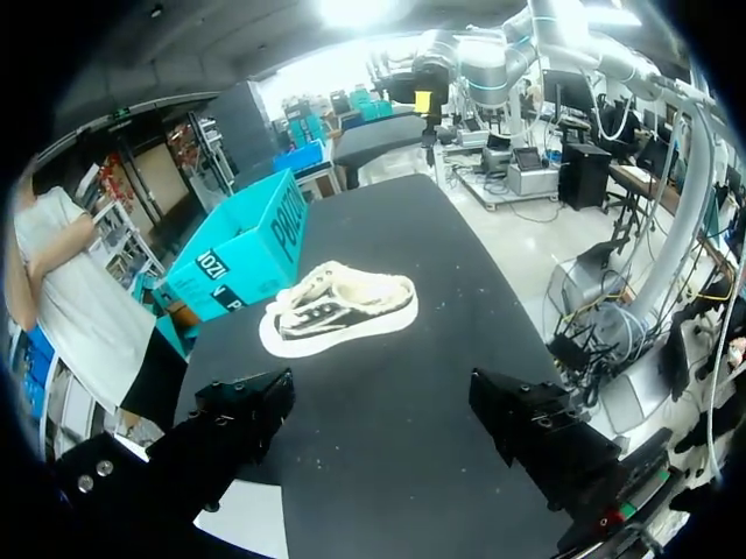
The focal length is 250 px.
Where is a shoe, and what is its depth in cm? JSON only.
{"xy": [340, 303], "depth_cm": 30.7}
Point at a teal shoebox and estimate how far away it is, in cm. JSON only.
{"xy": [241, 255], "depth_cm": 40.3}
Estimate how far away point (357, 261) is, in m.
0.50
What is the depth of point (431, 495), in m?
0.20
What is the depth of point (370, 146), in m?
1.22
